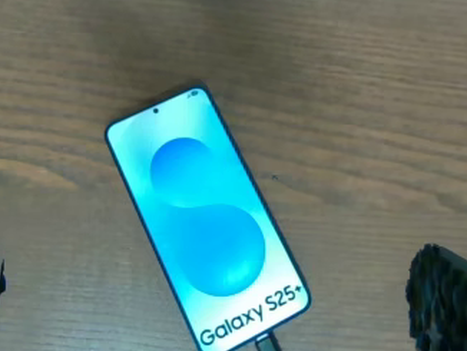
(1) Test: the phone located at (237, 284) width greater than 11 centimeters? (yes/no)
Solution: no
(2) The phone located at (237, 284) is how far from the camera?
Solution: around 28.2 centimeters
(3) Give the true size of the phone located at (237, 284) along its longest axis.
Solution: around 15.5 centimeters
